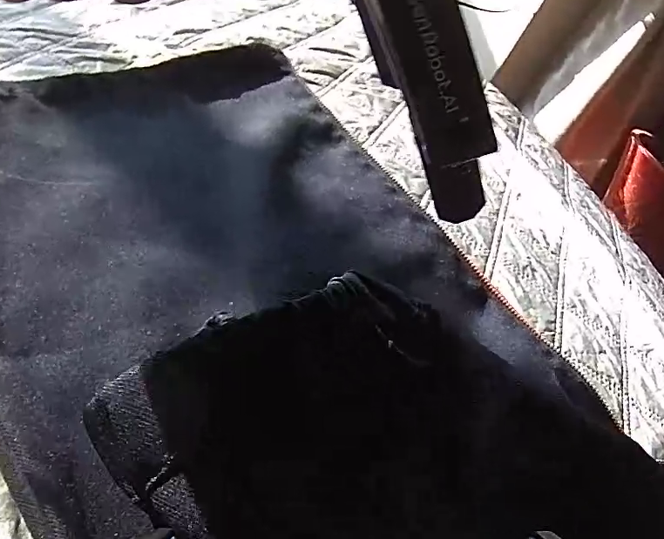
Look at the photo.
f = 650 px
camera distance: point <182, 472> less than point <181, 197>? True or false? Answer: true
Give me the range from the camera to point <518, 259>. In cm, please. Answer: 42.0 cm
Please tell me the depth of point <98, 187> as seen from the camera. In cm, please. Answer: 30.1 cm
What distance is the dark garment @ <153, 192> from the camera at (cm)? Answer: 31.3 cm
Depth check: is point <662, 121> in front of point <268, 257> from the camera's point of view? True or false? Answer: false
From this vantage point, how far off is point <368, 245> (cm)? Answer: 33.3 cm
